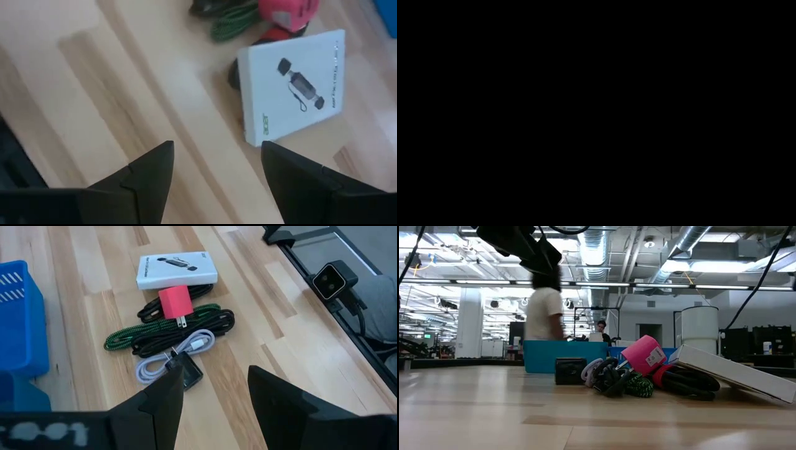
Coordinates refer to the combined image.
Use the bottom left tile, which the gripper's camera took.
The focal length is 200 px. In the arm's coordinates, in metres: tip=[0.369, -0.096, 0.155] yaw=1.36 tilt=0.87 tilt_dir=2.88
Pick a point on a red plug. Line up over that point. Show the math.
Red plug: pixel (177, 303)
Going straight down, the gripper lands at: (200, 419)
Error right in the picture ≈ -0.033 m
Error up in the picture ≈ 0.132 m
Picture right, in the arm's axes = (cos(yaw), sin(yaw)) = (cos(1.36), sin(1.36)) = (0.209, 0.978)
Picture up, in the arm's axes = (-sin(yaw), cos(yaw)) = (-0.978, 0.209)
Move = error right × picture right + error up × picture up = -0.033 × (0.209, 0.978) + 0.132 × (-0.978, 0.209) = (-0.136, -0.005) m
Goal = tip + move = (0.369, -0.096) + (-0.136, -0.005) = (0.233, -0.101) m
Distance to move = √((-0.136)² + (-0.005)²) = 0.136 m
Lined up before moving (within 0.02 m)? 0.136 ≥ 0.02, so no
